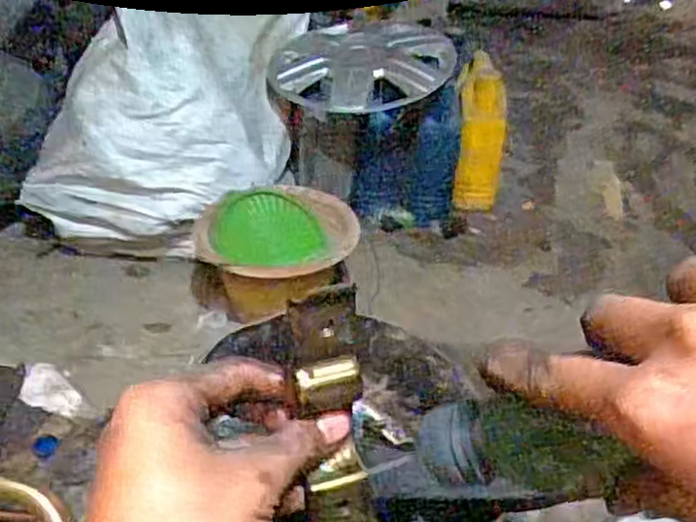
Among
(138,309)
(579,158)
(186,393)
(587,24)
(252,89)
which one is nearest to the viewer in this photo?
(186,393)

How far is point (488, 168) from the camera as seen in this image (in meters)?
1.492

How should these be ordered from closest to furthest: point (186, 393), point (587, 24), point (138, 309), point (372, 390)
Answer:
point (186, 393)
point (372, 390)
point (138, 309)
point (587, 24)

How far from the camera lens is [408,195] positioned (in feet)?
4.769

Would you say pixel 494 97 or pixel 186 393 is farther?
pixel 494 97

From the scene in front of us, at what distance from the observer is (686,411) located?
7.73 inches

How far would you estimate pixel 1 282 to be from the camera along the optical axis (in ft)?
4.115

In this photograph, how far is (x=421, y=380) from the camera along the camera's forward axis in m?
0.483

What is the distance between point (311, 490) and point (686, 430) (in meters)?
0.177

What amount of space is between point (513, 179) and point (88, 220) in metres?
0.921

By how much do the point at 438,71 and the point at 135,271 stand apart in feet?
2.139

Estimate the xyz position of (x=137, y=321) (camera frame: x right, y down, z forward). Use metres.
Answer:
(-0.342, 0.099, 1.197)

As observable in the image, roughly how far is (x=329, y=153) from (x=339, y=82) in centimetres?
13.9

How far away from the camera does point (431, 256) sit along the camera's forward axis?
1.374 m

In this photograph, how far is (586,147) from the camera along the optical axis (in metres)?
1.713

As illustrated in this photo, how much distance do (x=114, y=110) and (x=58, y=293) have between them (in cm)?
32.3

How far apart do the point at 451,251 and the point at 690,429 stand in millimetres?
1198

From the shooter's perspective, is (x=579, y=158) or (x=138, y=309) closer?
(x=138, y=309)

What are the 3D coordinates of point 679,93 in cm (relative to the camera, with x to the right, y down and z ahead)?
(92.2, -46.5, 204.9)

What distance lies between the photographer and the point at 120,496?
258mm

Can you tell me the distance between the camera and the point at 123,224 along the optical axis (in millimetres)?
1242

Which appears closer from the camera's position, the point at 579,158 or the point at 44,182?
the point at 44,182

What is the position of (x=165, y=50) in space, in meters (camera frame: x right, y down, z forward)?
(-0.301, -0.347, 1.217)
